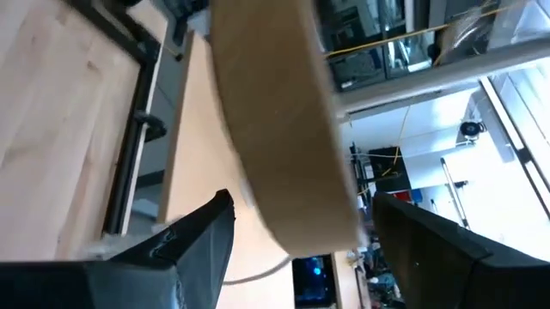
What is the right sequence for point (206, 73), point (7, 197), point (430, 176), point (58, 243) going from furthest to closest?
point (430, 176)
point (206, 73)
point (58, 243)
point (7, 197)

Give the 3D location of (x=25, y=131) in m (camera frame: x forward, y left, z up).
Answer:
(0.356, 0.330, 0.031)

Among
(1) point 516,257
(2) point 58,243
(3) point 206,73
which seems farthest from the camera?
(3) point 206,73

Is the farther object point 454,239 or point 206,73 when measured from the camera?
point 206,73

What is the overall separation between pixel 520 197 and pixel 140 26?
13.851 ft

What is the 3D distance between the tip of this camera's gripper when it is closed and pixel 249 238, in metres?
0.793

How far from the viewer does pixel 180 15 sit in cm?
210.1

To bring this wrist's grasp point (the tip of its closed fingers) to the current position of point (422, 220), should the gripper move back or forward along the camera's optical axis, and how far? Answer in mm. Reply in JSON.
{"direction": "back", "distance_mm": 31}

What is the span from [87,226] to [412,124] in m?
4.310

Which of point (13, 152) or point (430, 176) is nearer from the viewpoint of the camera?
point (13, 152)

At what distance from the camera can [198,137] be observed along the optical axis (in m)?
0.752

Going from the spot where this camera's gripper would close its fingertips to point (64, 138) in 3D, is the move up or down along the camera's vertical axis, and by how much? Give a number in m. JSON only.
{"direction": "up", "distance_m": 0.043}

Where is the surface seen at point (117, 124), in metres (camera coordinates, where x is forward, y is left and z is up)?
(0.487, 0.288, 0.055)

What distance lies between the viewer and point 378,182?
109.95 inches

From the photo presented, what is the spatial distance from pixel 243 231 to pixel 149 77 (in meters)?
0.498

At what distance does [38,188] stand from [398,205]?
1.440 feet

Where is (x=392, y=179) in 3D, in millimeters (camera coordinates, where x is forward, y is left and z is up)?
(2758, -1105, -242)

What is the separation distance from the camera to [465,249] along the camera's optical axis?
6.2cm

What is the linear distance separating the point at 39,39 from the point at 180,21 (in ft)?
6.468

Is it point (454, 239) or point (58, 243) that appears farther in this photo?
point (58, 243)

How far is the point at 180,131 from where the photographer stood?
2.241 ft

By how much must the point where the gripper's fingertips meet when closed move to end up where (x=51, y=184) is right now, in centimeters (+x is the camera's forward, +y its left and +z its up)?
(26.0, 31.7, -2.1)

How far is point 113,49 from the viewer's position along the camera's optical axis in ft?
1.702

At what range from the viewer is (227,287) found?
0.686 meters

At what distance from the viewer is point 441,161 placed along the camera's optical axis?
12.689 ft

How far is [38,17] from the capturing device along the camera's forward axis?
404 mm

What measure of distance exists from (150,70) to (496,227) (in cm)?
413.7
